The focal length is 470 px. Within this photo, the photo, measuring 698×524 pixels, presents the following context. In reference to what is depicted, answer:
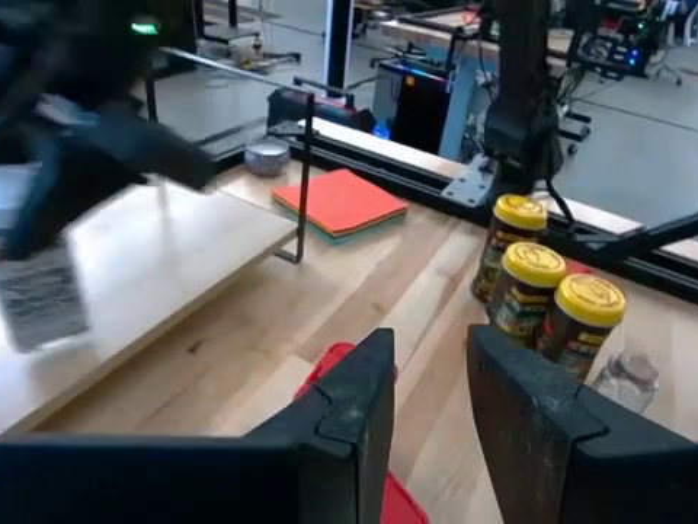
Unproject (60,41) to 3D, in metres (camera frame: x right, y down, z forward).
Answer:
(-0.132, -0.101, 0.225)

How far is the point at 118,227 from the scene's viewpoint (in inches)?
17.86

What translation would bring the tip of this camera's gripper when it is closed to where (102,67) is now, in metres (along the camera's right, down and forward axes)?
(-0.138, -0.115, 0.129)

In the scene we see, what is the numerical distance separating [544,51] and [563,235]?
0.222 metres

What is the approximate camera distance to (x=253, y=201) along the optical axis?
2.007 feet

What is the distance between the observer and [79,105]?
0.787 feet

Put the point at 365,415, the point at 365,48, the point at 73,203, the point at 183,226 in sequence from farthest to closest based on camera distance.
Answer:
the point at 365,48 → the point at 183,226 → the point at 73,203 → the point at 365,415

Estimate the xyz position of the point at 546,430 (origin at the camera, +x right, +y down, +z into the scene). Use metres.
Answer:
(0.027, 0.023, 0.063)

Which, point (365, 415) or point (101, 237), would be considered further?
point (101, 237)

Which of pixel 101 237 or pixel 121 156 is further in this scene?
pixel 101 237

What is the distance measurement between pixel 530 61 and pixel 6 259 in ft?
1.531

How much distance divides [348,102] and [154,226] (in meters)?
1.914

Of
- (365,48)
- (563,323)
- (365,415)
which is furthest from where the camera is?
(365,48)

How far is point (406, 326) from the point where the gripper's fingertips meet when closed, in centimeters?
34.2

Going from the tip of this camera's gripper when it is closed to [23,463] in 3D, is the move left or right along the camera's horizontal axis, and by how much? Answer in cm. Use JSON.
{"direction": "left", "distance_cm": 4.2}

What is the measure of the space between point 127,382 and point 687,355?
514 mm

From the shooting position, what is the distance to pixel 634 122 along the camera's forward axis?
3.704 m

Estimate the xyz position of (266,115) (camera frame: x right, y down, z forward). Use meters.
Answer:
(-0.555, -0.999, 3.271)

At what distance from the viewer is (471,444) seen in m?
0.345

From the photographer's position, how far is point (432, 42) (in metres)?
1.999

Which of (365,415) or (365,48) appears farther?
(365,48)

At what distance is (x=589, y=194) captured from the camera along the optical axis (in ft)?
8.274

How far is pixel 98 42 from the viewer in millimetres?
232

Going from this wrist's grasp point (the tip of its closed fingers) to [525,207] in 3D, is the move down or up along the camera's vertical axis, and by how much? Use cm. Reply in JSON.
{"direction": "up", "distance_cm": 7.1}

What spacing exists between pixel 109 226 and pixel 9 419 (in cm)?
21.3

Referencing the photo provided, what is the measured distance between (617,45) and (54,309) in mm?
2576

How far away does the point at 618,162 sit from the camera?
2.931 m
